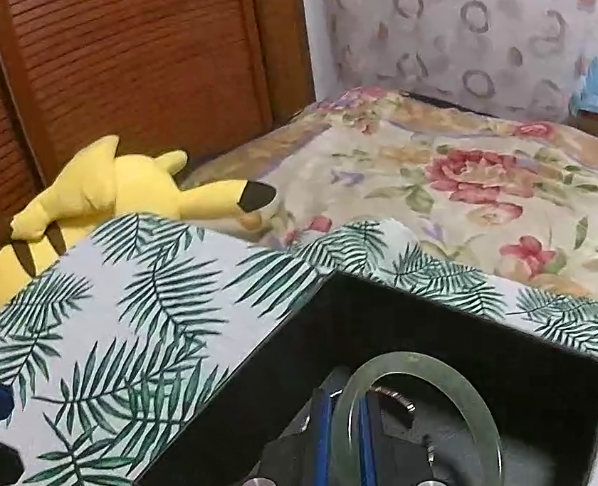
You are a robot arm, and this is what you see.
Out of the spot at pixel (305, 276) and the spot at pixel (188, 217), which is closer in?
The spot at pixel (305, 276)
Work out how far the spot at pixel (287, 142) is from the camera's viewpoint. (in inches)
44.0 inches
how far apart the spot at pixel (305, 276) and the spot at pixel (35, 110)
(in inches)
31.6 inches
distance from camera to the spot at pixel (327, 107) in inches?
51.5 inches
